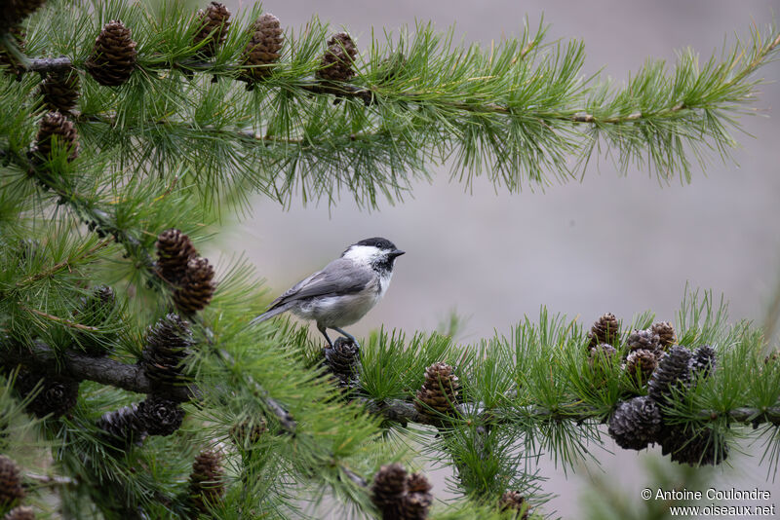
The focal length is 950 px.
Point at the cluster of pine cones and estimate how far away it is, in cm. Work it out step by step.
Position in the image: (662, 390)
Opposite edges: (607, 313), (695, 464)
Apparent size = sqrt((695 - 607)^2 + (464 - 313)^2) = 175 px
Physical size ≈ 11.1 cm
Depth = focal length * physical size / apparent size = 950 * 11.1 / 175 = 60.3 cm
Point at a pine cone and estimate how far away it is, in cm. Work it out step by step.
Position in the image: (167, 352)
Opposite edges: (160, 390), (174, 314)
Apparent size = sqrt((174 - 160)^2 + (390 - 314)^2) = 77 px
Physical size ≈ 5.1 cm
Depth = focal length * physical size / apparent size = 950 * 5.1 / 77 = 62.9 cm
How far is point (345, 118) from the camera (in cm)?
72.5
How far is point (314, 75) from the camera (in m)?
0.677
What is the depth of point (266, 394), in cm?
54.7
